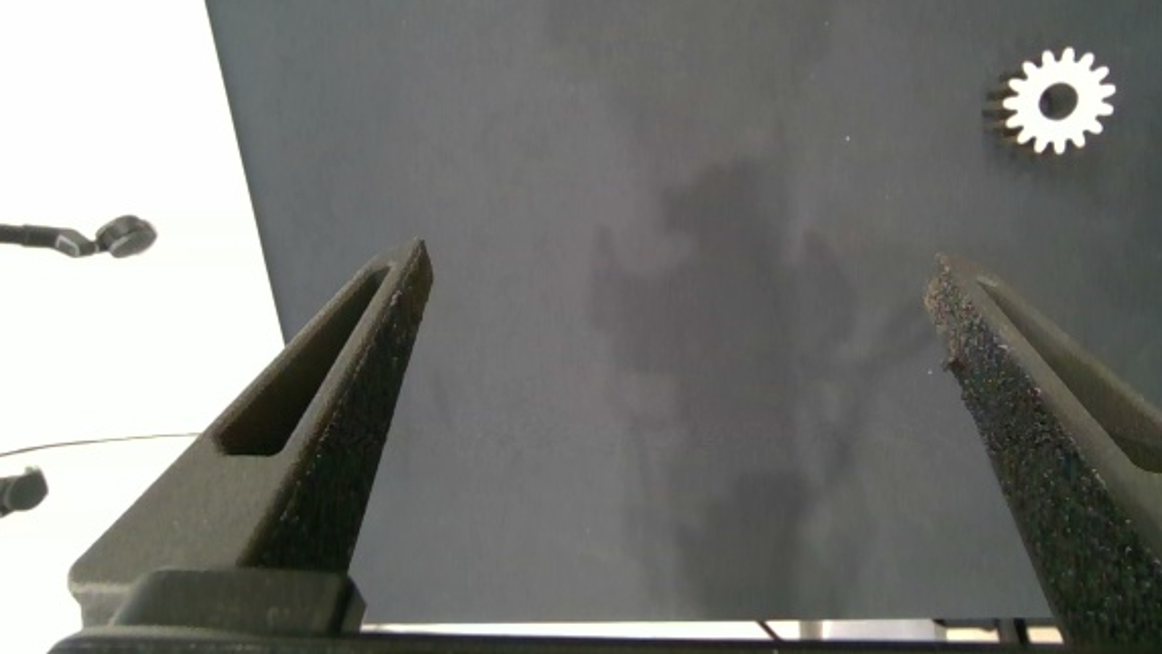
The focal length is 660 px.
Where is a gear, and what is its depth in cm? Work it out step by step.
Location: (1045, 122)
Edge pixels: (1027, 61), (1084, 133)
Size in the image = sqrt((1084 - 1027)^2 + (133 - 61)^2) = 92 px
True size: about 3.9 cm
Depth = focal length * true size / size in the image = 660 * 3.9 / 92 = 28.0 cm
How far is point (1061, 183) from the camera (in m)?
0.301
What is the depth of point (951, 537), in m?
0.342
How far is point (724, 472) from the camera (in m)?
0.355
